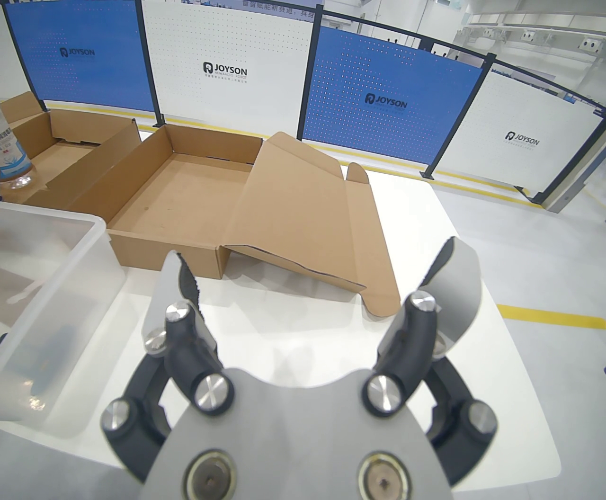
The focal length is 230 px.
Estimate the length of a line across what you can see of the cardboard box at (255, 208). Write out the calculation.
Actual size ~ 48.0 cm
Endpoints: (99, 178), (382, 234)
Size in pixels = sqrt((382 - 99)**2 + (234 - 178)**2) = 288 px
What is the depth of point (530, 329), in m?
1.267
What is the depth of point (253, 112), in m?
2.243
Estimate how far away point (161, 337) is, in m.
0.076
